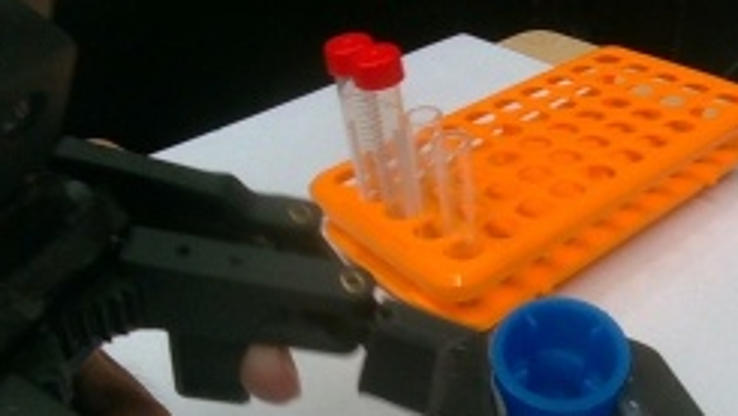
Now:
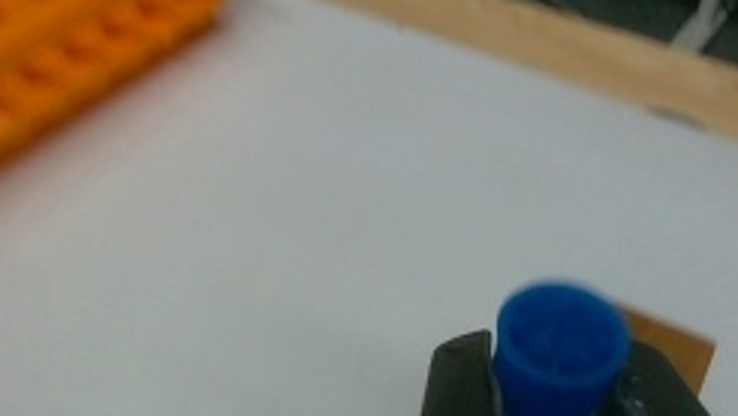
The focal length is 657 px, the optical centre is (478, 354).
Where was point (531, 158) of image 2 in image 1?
out of view
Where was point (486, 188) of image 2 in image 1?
out of view
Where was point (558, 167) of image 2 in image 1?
out of view
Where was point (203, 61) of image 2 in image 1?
[727, 201]
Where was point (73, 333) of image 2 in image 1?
hidden
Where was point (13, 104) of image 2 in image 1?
[615, 223]
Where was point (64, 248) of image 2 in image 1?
[652, 342]
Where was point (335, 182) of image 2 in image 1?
out of view
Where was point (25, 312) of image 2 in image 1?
hidden
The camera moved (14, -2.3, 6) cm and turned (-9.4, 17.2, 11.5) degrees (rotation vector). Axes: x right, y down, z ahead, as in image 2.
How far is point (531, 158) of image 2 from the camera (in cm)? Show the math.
In image 1: out of view, so can't triangulate
Estimated depth ≈ 29.1 cm
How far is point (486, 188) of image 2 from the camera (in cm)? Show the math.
In image 1: out of view, so can't triangulate
Estimated depth ≈ 27.9 cm
